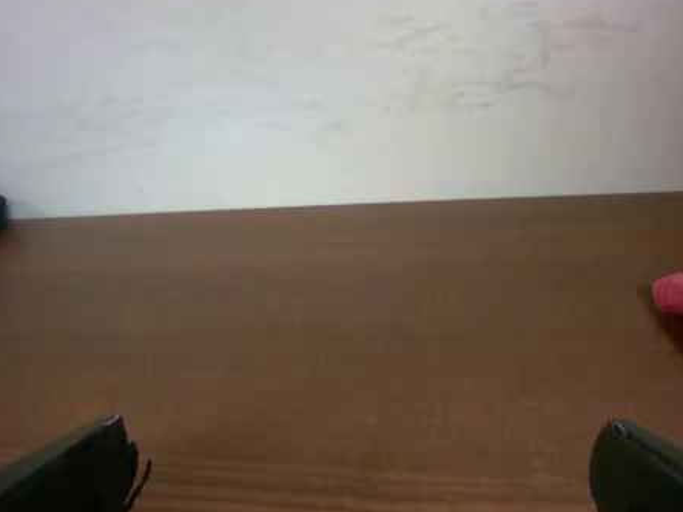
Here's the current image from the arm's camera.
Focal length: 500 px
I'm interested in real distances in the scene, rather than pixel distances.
From pixel 321,26 to pixel 13,478 it is 54.3 cm.
From pixel 568,221 to pixel 259,387 it is 37.9 cm.
From pixel 227,128 to pixel 54,469 it is 56.9 cm.
By my estimate, pixel 321,26 is 53.6 cm from the camera.
The distance between the lens and pixel 13,478 is 6.8 cm.
From the viewpoint of this photo, pixel 227,128 is 60.4 cm away.
From where the picture was taken, pixel 568,221 is about 53.8 cm away.
The distance from the camera to pixel 159,441 is 32.7 cm.
